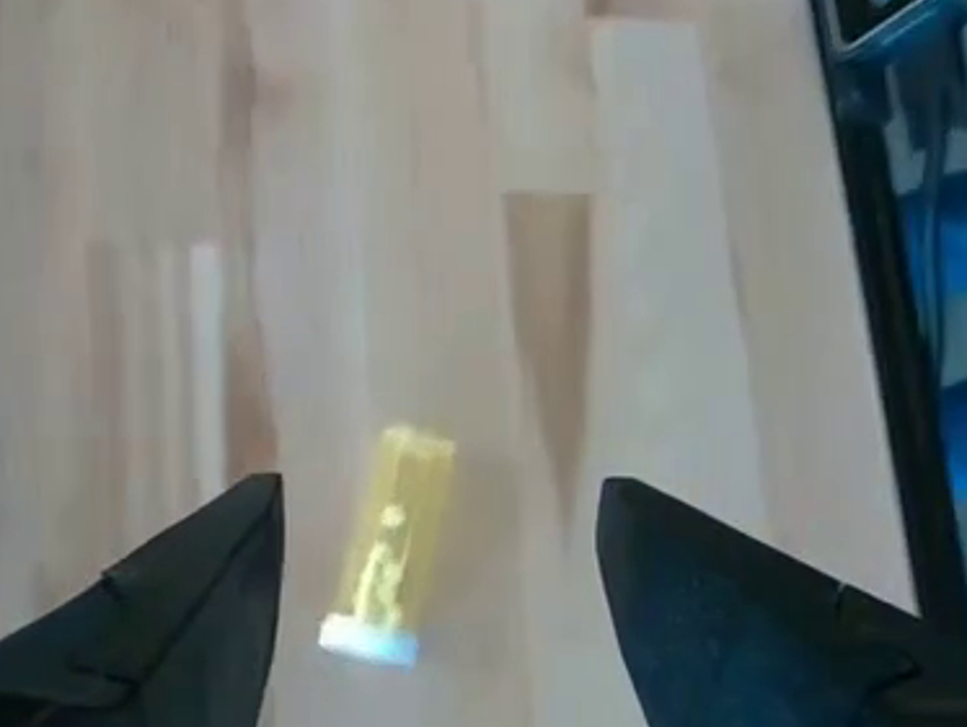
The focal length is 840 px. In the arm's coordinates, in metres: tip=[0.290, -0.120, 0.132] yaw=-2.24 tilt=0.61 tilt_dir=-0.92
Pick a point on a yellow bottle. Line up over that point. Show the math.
Yellow bottle: pixel (365, 632)
Going straight down, the gripper lands at: (335, 553)
Offset right in the picture ~ 0.009 m
Offset up in the picture ~ -0.023 m
Picture right, in the arm's axes = (cos(yaw), sin(yaw)) = (cos(-2.24), sin(-2.24)) = (-0.620, -0.784)
Picture up, in the arm's axes = (-sin(yaw), cos(yaw)) = (0.784, -0.620)
Move = offset right * picture right + offset up * picture up = 0.009 * (-0.620, -0.784) + (-0.023) * (0.784, -0.620) = (-0.024, 0.007) m
Goal = tip + move = (0.290, -0.120) + (-0.024, 0.007) = (0.266, -0.113) m
Distance to move = sqrt((-0.024)**2 + 0.007**2) = 0.025 m
Lined up before moving (within 0.02 m)? 0.025 >= 0.02, so no
